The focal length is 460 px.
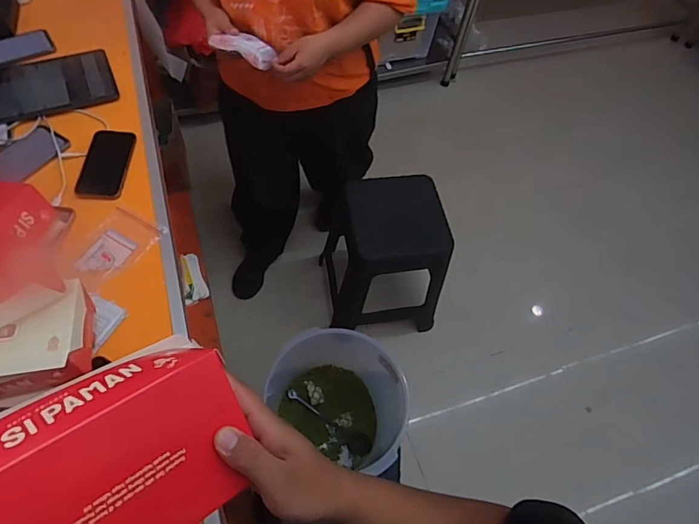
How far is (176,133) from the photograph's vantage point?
4.796 ft

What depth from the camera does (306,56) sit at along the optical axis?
88.3cm

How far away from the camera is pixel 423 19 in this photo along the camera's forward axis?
1.912 metres

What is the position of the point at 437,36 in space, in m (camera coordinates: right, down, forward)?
(0.401, -1.034, 2.139)

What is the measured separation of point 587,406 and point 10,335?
5.039ft

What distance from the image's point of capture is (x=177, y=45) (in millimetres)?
1706

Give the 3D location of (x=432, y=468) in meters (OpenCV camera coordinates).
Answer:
(0.254, 0.638, 1.434)

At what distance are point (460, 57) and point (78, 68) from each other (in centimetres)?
172.2

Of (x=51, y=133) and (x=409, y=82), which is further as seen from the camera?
(x=409, y=82)

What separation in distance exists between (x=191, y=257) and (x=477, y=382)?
41.62 inches

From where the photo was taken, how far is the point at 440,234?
50.78 inches

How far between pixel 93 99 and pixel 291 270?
2.990ft

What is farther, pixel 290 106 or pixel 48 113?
pixel 290 106

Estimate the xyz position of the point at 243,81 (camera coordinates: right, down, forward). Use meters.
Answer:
(-0.242, -0.410, 1.044)

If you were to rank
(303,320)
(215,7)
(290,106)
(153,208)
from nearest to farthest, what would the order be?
1. (153,208)
2. (215,7)
3. (290,106)
4. (303,320)

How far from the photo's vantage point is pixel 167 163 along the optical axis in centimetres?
144.0

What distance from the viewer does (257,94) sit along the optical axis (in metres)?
1.053

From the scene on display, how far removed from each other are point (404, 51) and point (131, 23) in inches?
53.06

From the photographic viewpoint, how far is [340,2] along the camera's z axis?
88.3cm

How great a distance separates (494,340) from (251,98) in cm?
110.7

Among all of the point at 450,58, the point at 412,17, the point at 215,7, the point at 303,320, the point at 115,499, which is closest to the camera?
the point at 115,499

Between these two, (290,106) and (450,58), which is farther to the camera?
(450,58)

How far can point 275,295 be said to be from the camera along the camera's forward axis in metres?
1.685
